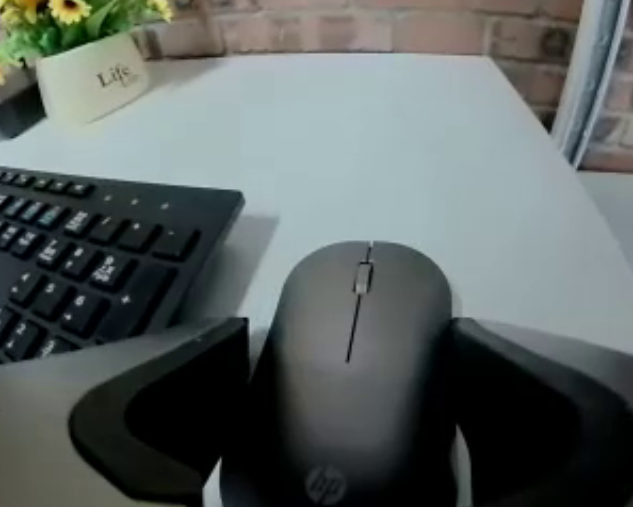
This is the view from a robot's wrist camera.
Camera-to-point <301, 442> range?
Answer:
8.2cm
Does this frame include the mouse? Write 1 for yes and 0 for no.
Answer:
1
